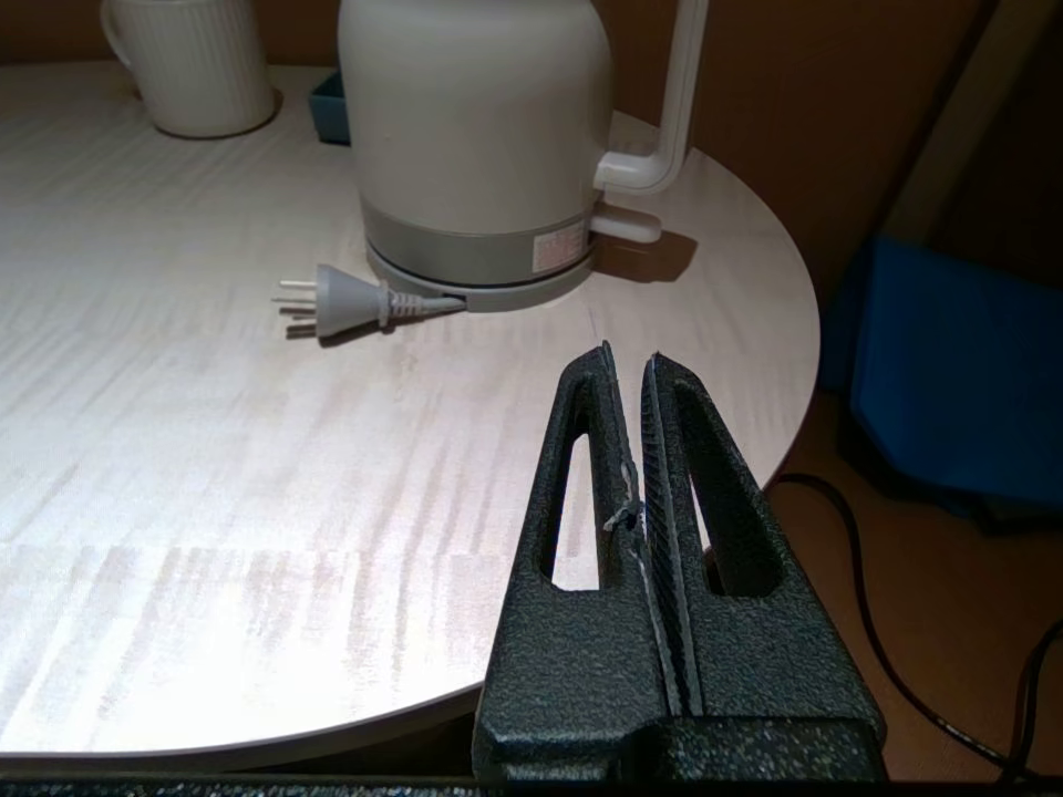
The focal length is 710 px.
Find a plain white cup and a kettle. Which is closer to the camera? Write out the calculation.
Plain white cup: pixel (186, 42), depth ≈ 48.2 cm
Kettle: pixel (476, 75), depth ≈ 30.6 cm
Comparison: 30.6 < 48.2
Closer to the camera: kettle
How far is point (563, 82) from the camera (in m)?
0.32
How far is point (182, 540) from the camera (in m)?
0.28
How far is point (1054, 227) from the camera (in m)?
0.75
